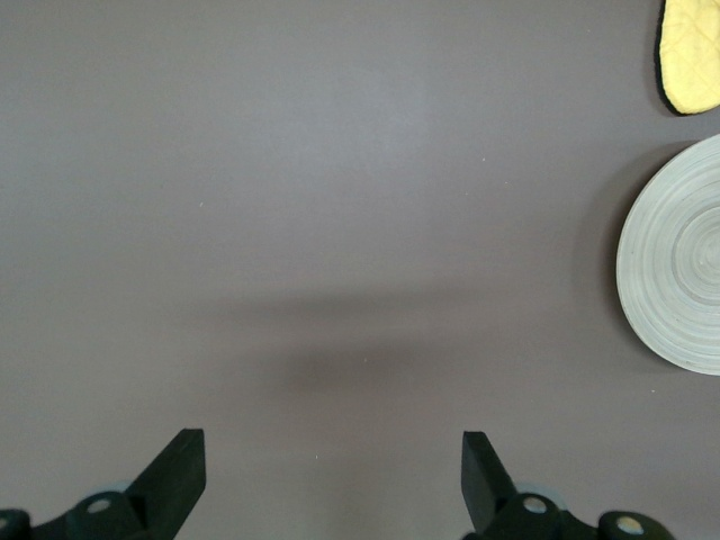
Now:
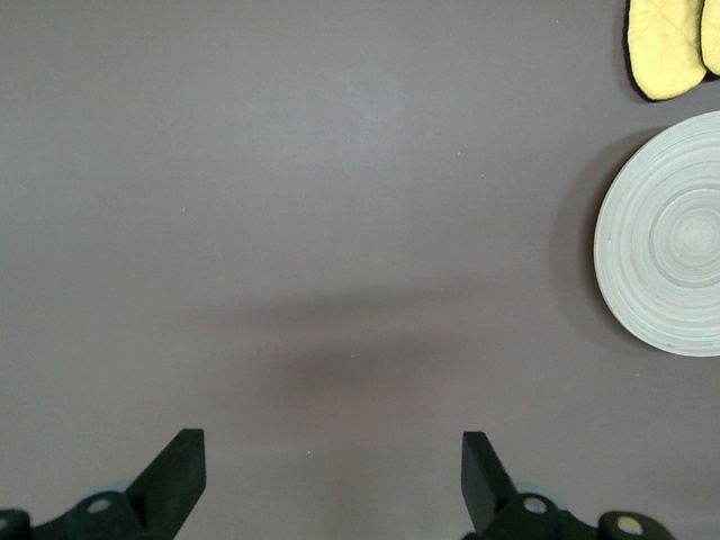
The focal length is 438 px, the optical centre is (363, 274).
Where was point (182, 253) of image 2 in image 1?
[197, 249]
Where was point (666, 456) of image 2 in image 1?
[679, 474]
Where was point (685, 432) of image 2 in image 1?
[699, 451]
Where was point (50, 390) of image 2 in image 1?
[53, 385]
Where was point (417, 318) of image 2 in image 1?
[434, 325]
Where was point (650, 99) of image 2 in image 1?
[679, 113]
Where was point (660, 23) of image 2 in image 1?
[694, 36]
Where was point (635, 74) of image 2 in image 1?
[665, 87]
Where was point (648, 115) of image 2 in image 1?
[677, 128]
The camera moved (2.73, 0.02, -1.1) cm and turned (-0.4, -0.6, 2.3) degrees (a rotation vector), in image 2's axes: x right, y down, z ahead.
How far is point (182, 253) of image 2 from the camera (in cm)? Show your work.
Same point in image 1: (197, 249)
Lens distortion: small
With the camera's turn undone = (197, 249) rotated by (0.4, 0.6, -2.3) degrees = (201, 253)
Parallax in x = 201 - 182 = 19 px
Pixels from centre = 201 - 363 = -162 px
Depth = (focal length * move right - pixels from centre * move ahead) / parallax = (438 * 2.73 - (-162) * (-1.1)) / 19 = (1195.74 - 178.2) / 19 = 1017.54 / 19 = 53.6 cm
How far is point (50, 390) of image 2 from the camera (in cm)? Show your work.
Same point in image 1: (53, 385)
Lens distortion: small
With the camera's turn undone = (53, 385) rotated by (0.4, 0.6, -2.3) degrees = (65, 393)
Parallax in x = 65 - 50 = 15 px
Pixels from centre = 65 - 363 = -298 px
Depth = (focal length * move right - pixels from centre * move ahead) / parallax = (438 * 2.73 - (-298) * (-1.1)) / 15 = (1195.74 - 327.8) / 15 = 867.94 / 15 = 57.9 cm
